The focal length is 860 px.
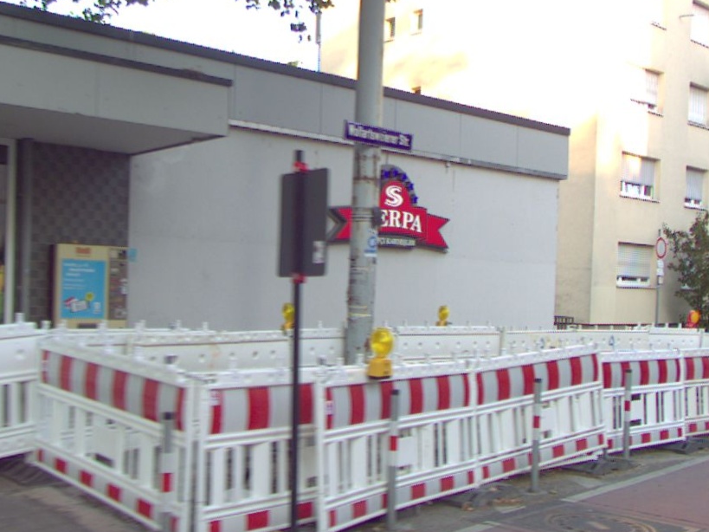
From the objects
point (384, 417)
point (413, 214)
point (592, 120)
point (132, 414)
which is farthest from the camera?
point (592, 120)

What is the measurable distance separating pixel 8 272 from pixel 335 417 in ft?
17.6

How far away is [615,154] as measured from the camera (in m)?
28.1

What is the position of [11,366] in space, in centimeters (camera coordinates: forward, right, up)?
(621, -260, -73)

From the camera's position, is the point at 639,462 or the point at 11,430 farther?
the point at 639,462

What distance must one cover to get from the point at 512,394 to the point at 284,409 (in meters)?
2.80

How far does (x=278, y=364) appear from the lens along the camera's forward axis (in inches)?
339

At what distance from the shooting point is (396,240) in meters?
13.5

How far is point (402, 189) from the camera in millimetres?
13490

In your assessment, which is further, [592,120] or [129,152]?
[592,120]

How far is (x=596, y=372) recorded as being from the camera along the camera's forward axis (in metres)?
8.50

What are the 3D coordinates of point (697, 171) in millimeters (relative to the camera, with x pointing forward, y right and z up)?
(32337, 11680, 3086)

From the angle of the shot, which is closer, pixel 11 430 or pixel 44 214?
pixel 11 430

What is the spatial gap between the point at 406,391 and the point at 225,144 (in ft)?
19.9

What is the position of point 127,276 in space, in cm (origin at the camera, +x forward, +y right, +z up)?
(1023, -277, -12)

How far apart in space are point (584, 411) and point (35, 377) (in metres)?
5.07

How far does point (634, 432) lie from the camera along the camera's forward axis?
365 inches

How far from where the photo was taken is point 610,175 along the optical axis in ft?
91.6

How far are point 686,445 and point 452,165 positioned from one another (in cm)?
607

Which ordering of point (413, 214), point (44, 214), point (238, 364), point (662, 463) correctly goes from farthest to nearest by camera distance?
1. point (413, 214)
2. point (44, 214)
3. point (662, 463)
4. point (238, 364)

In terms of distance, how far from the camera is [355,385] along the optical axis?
5554 millimetres

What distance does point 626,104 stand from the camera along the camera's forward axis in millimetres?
28467

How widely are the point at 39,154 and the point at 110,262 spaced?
1427mm
